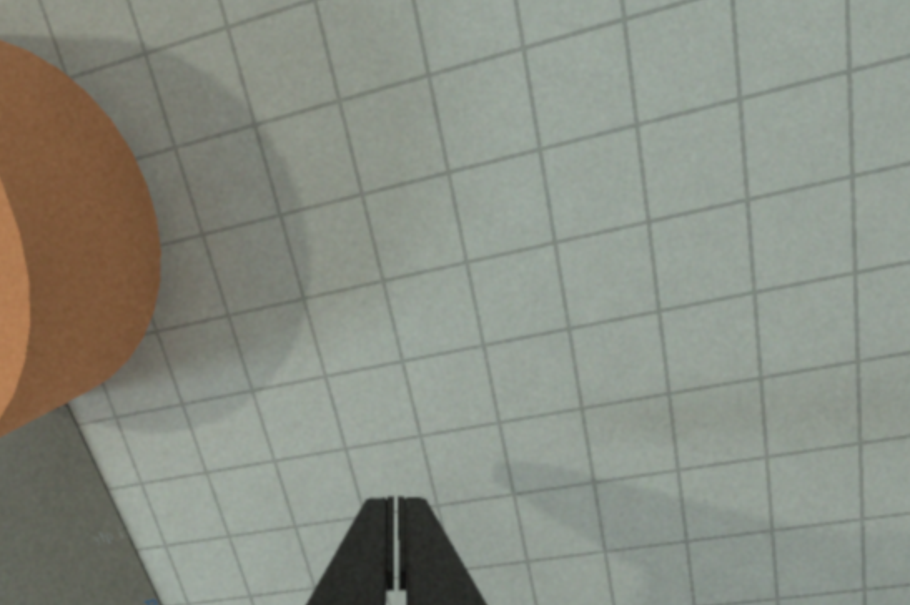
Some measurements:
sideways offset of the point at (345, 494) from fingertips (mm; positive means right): -14
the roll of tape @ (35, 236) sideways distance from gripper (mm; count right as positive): -65
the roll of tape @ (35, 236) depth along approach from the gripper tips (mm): 6
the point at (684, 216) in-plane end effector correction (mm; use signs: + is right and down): [64, -54]
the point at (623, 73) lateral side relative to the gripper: right
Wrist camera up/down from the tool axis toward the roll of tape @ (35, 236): up
